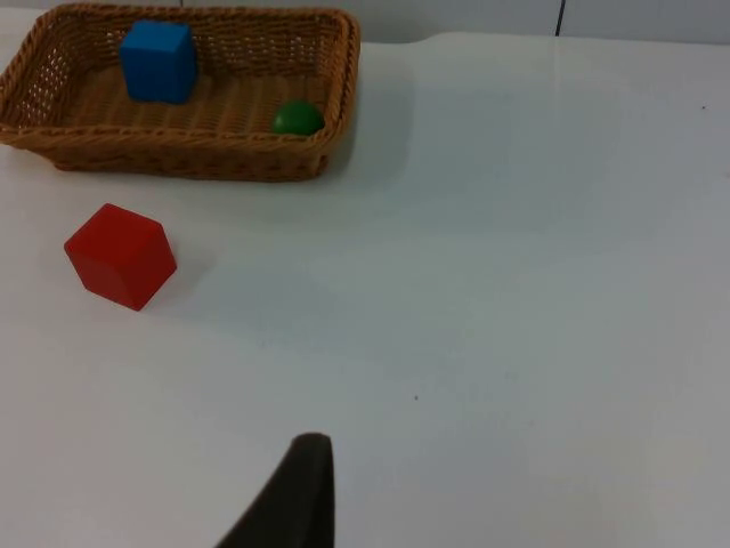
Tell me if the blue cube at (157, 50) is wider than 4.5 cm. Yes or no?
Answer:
yes
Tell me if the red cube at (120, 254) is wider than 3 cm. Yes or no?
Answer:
yes
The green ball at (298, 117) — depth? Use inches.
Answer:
22.4 in
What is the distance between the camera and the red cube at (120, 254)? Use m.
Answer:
0.473 m
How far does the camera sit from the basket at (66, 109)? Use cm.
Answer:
64.5 cm
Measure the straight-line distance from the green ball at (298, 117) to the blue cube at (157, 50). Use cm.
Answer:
14.3 cm
